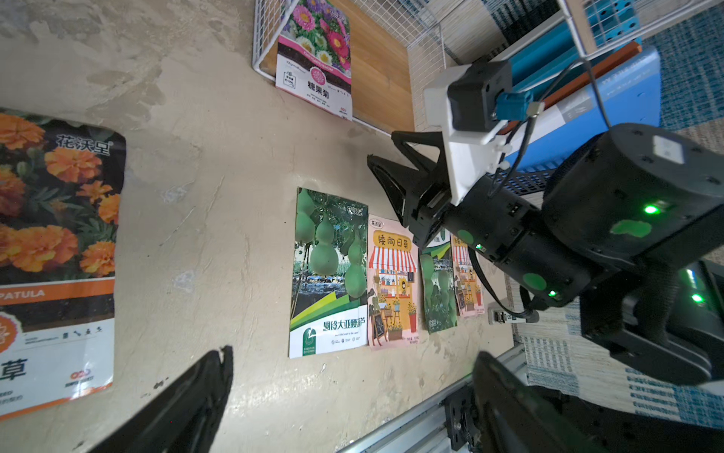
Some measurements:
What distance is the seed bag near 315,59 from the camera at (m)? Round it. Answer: About 0.33m
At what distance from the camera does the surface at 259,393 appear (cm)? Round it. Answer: About 23cm
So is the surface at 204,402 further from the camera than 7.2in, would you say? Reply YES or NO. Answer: NO
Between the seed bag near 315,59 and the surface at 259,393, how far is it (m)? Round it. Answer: About 0.36m
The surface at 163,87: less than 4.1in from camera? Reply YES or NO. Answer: NO
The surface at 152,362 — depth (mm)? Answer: About 190mm
